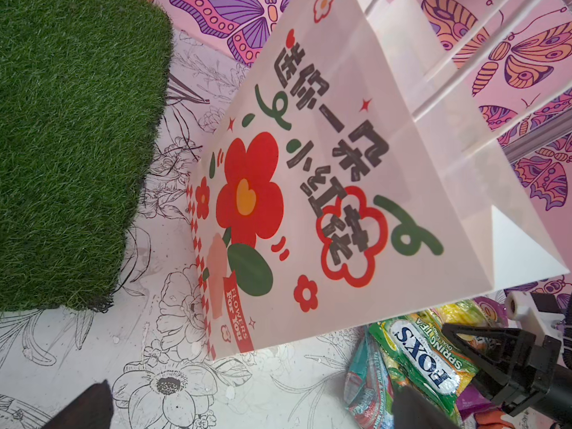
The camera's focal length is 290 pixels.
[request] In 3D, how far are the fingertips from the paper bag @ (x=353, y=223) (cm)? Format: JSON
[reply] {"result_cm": 10.0}
